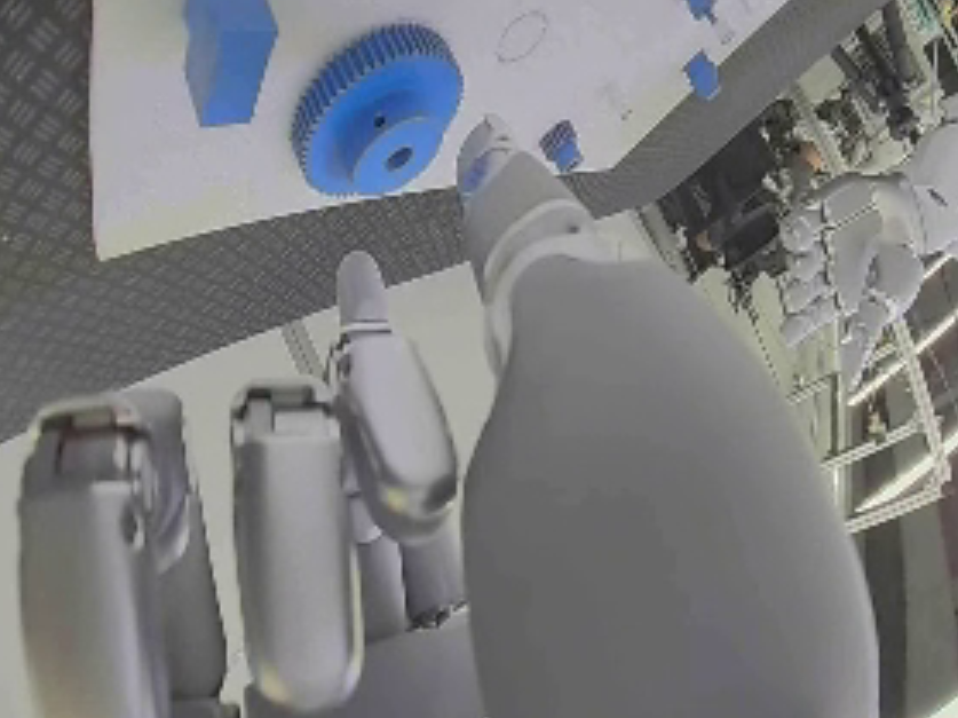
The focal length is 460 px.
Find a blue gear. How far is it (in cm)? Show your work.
Pixel: (379, 111)
Edges: (334, 193), (419, 24)
Size in pixels = √((419 - 334)² + (193 - 24)²) = 189 px
True size ≈ 5.5 cm
Depth = focal length × true size / size in pixels = 460 × 5.5 / 189 = 13.4 cm
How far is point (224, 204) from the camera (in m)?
0.15
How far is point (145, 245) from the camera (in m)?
0.14
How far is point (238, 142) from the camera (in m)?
0.13
